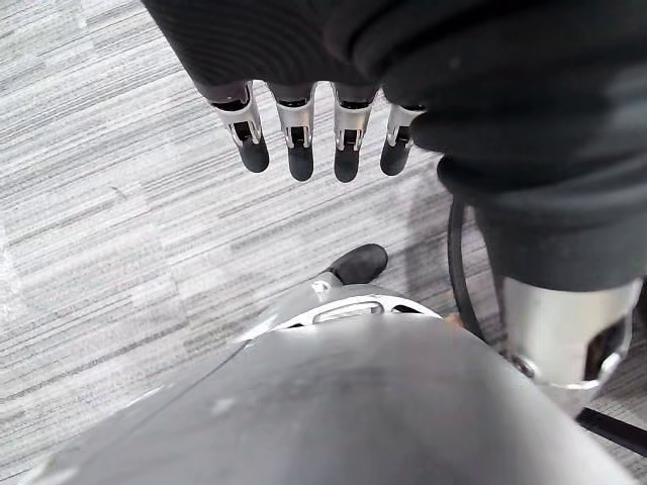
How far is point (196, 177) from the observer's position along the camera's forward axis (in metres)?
0.609

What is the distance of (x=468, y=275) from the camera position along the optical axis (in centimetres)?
58.5

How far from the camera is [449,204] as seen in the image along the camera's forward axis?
608 millimetres

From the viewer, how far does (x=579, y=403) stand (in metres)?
0.116

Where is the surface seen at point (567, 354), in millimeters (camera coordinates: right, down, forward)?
(77, 33, 100)

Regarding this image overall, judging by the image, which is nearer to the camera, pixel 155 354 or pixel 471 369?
pixel 471 369

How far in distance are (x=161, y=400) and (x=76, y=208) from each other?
62.1cm

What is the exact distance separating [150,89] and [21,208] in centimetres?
34.5

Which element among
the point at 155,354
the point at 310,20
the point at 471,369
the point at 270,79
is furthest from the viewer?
the point at 155,354

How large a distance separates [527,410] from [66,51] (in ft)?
3.189

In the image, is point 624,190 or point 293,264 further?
point 293,264

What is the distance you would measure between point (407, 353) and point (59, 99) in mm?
862

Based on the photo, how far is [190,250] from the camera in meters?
0.586

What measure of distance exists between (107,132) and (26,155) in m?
0.168

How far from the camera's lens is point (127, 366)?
553 millimetres

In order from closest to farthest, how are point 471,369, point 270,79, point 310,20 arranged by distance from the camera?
point 310,20
point 270,79
point 471,369

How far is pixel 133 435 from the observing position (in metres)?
0.114

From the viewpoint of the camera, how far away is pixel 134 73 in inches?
25.39

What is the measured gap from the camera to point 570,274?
80 millimetres

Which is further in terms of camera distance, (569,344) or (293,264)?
(293,264)

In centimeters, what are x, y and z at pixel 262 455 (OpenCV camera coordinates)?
(-2.1, 6.2, 9.3)

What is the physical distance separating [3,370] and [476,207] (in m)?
0.829

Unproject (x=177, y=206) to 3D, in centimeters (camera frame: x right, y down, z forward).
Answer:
(-30.2, -8.9, 59.9)
